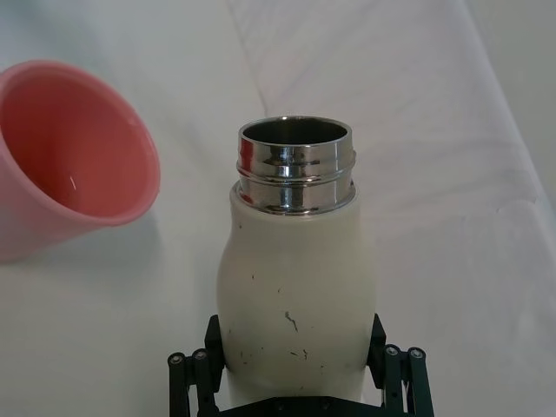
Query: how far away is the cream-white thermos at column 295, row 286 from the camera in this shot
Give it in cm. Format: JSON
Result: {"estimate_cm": 12.1}
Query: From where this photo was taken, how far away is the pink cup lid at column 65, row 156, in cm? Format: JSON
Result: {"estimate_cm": 18.2}
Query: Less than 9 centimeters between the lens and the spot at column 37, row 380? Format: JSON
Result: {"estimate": false}
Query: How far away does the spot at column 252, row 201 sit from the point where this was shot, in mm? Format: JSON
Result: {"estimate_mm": 121}
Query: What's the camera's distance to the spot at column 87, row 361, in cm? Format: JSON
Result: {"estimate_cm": 18.8}
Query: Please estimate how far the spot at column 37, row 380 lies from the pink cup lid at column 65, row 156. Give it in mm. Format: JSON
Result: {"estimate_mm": 113}
